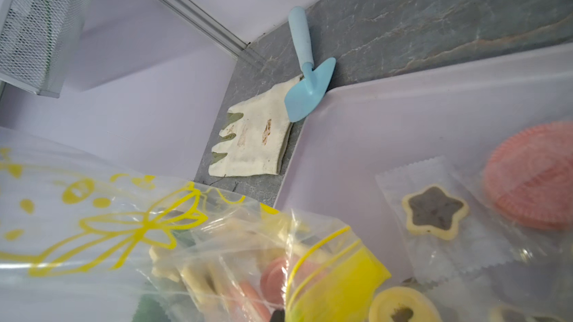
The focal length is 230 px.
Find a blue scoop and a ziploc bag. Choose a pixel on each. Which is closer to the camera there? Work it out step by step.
Blue scoop: at (304, 97), depth ≈ 26.3 cm
Ziploc bag: at (479, 247), depth ≈ 11.5 cm
Compare the depths: 11.5 < 26.3
Closer: ziploc bag
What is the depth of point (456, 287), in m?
0.117
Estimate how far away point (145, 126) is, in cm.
56.6
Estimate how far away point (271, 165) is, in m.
0.292
